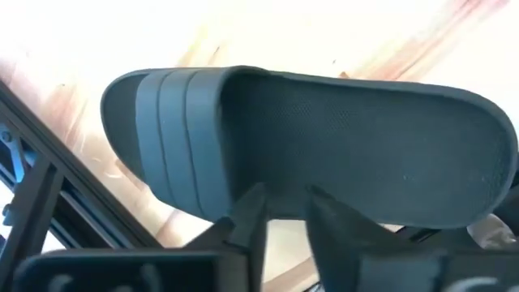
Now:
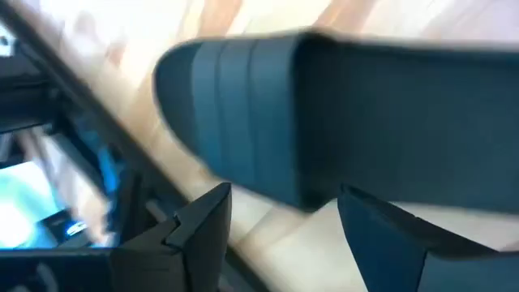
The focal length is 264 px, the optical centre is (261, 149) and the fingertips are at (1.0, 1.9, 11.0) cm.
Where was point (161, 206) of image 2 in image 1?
[76, 197]
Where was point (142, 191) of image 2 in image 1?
[54, 183]
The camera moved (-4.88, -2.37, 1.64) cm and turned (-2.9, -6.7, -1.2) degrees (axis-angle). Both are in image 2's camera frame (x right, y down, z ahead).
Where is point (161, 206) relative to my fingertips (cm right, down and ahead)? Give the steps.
Match in image 1: (76, 197)
Lens distortion: small
Corrected for the turn = (76, 197) rotated by (2.9, 6.7, 1.2) degrees = (119, 177)
Shift in x = 119 - 161 = -42 px
Pixels from centre = 119 - 261 = -142 px
Depth = (focal length * move right - pixels from centre * move ahead) / shift = (264 * (-4.88) - (-142) * 1.64) / (-42) = (-1288.32 - (-232.88)) / (-42) = -1055.44 / (-42) = 25.1 cm
Right of the camera = (x - centre x) * depth / focal length = (161 - 261) * 25.1 / 264 = -9.5 cm
Down from the camera = (y - centre y) * depth / focal length = (206 - 149) * 25.1 / 264 = 5.4 cm
From the fingertips = (right, down, depth) - fingertips = (-9.5, 5.4, 25.1) - (1.0, 1.9, 11.0) = (-10.5, 3.5, 14.1) cm
If I closed now, would that point be between the fingertips? no
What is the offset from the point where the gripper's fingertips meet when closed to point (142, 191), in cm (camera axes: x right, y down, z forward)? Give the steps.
Match in image 1: (54, 183)
Lens distortion: small
Corrected for the turn = (54, 183) rotated by (2.9, 6.7, 1.2) degrees = (100, 164)
Shift in x = 100 - 142 = -42 px
Pixels from centre = 100 - 261 = -161 px
Depth = (focal length * move right - pixels from centre * move ahead) / shift = (264 * (-4.88) - (-161) * 1.64) / (-42) = (-1288.32 - (-264.04)) / (-42) = -1024.28 / (-42) = 24.4 cm
Right of the camera ≈ -11.2 cm
Down from the camera ≈ 4.0 cm
From the fingertips = (right, down, depth) - fingertips = (-11.2, 4.0, 24.4) - (1.0, 1.9, 11.0) = (-12.2, 2.1, 13.4) cm
If I closed now, would that point be between the fingertips? no
